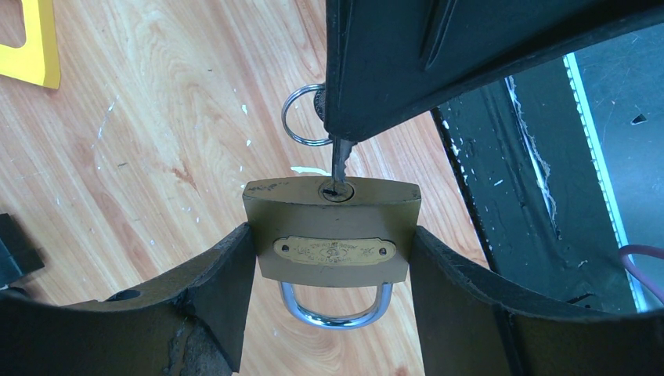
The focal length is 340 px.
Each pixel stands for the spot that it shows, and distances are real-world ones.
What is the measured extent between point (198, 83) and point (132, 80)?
0.048m

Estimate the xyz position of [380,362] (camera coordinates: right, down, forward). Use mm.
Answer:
(40, 158, 312)

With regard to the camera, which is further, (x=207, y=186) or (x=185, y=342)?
(x=207, y=186)

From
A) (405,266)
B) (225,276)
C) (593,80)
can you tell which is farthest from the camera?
(593,80)

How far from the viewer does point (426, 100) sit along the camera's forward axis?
86 mm

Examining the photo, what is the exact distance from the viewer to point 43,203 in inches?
10.08

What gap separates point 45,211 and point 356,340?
27.4cm

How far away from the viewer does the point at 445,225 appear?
0.299m

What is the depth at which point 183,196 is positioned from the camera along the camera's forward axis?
0.880 feet

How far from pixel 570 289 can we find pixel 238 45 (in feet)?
1.208

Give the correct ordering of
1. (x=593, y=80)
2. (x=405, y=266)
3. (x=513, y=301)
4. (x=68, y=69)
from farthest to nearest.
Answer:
1. (x=593, y=80)
2. (x=68, y=69)
3. (x=405, y=266)
4. (x=513, y=301)

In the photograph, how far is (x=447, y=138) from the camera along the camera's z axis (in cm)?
28.9

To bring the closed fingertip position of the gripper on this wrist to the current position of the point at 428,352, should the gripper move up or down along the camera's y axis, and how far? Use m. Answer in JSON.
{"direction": "down", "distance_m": 0.036}

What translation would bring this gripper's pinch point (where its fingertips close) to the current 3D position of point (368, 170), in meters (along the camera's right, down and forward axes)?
(0.027, -0.035, 0.134)

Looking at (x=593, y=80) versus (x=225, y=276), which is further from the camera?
(x=593, y=80)

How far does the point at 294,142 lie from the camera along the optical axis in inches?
10.73

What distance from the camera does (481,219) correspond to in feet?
0.994

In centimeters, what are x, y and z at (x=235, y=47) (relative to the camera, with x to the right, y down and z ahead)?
(-7.8, -11.0, 25.7)

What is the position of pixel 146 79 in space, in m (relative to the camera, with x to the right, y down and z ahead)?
(-0.144, -0.084, 0.252)

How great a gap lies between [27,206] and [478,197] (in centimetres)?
36.4

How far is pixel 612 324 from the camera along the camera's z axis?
4.3 cm

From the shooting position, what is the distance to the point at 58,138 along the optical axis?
251 mm

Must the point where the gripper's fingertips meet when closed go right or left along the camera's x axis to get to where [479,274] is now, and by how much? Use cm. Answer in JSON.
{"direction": "right", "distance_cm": 4.0}

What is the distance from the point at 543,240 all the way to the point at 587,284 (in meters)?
0.068

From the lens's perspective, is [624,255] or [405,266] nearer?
[405,266]

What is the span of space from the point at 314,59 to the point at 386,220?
0.182 metres

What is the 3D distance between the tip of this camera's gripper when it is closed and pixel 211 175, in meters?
0.158
